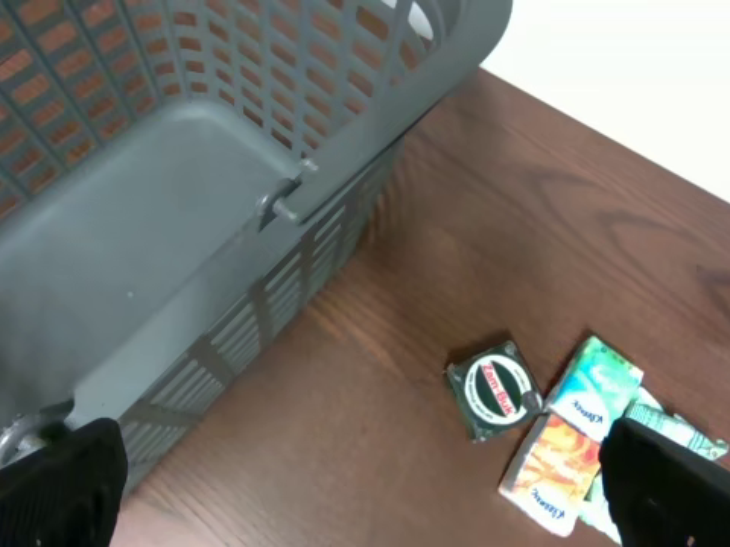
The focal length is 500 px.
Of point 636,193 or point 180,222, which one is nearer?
point 180,222

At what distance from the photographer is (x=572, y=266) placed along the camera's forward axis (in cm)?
47.6

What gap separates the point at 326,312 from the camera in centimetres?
43.5

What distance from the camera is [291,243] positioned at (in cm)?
15.9

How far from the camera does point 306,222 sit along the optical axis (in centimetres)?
16.2

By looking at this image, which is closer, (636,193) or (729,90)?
(729,90)

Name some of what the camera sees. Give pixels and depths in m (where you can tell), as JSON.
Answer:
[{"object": "round tin", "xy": [496, 389], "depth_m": 0.400}, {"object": "orange-and-green packet", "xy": [572, 433], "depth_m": 0.387}, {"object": "teal packet", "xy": [692, 436]}, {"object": "grey mesh basket", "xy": [175, 183]}]

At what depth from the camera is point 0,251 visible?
15.66 inches

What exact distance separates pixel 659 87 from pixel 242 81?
388 mm

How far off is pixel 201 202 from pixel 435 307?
23.0 cm

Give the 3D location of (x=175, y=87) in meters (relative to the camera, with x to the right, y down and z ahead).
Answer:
(-0.176, -0.172, 0.453)

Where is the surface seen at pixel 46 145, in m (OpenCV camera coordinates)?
(-0.252, -0.101, 0.383)

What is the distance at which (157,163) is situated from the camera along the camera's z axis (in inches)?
17.56

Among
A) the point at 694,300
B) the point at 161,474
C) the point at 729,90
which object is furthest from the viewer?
the point at 694,300

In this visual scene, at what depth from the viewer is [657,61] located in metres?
0.452

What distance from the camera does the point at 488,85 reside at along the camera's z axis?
1.807 feet

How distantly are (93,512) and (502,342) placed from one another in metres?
0.392

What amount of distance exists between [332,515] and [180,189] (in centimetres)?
30.4
